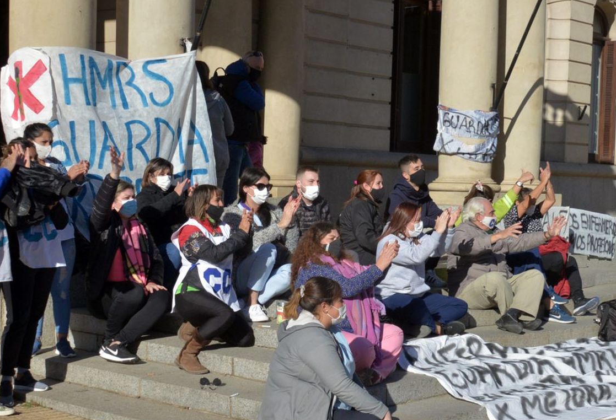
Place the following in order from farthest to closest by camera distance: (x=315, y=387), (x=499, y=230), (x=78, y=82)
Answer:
(x=499, y=230), (x=78, y=82), (x=315, y=387)

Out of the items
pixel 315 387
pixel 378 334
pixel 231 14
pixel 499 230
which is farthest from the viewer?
pixel 231 14

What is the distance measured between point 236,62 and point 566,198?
1091 cm

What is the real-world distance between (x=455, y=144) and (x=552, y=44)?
709cm

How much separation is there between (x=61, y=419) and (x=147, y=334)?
5.11 ft

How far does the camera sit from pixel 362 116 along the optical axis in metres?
17.9

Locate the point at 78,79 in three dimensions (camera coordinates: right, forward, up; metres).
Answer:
(-2.12, 10.04, 1.21)

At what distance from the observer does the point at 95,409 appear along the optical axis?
818 centimetres

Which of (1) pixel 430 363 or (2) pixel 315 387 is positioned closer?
(2) pixel 315 387

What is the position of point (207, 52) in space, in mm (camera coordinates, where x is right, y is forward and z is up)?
(-1342, 14511, 2114)

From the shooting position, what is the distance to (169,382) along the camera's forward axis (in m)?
8.41

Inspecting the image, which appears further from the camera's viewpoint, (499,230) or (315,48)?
(315,48)

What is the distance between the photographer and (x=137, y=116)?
1052 cm

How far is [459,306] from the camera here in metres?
10.1

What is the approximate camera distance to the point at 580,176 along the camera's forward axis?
21599 mm

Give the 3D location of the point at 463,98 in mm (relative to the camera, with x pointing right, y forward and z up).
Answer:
(2238, 15507, 1599)

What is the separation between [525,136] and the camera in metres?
16.9

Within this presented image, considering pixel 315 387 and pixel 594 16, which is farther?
pixel 594 16

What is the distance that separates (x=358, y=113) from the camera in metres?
17.8

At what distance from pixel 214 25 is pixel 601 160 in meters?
11.7

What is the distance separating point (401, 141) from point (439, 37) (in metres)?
2.15

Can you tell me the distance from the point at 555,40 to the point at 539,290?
1185cm

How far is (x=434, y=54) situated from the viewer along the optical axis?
19.7 m
